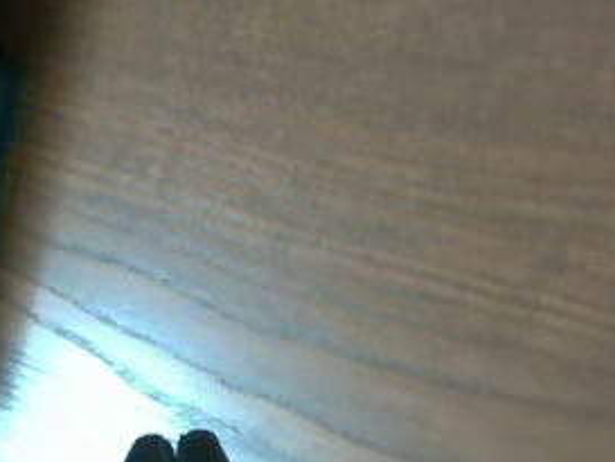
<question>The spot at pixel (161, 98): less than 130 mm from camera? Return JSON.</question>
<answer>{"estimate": false}</answer>
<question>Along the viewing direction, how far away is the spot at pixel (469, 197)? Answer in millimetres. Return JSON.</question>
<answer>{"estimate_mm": 268}</answer>
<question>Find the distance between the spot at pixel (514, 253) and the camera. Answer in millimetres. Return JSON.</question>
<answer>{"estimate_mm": 267}</answer>
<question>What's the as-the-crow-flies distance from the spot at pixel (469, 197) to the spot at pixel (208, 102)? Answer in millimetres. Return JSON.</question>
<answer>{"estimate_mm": 102}</answer>
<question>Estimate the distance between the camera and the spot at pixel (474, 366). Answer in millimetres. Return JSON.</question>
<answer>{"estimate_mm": 271}</answer>
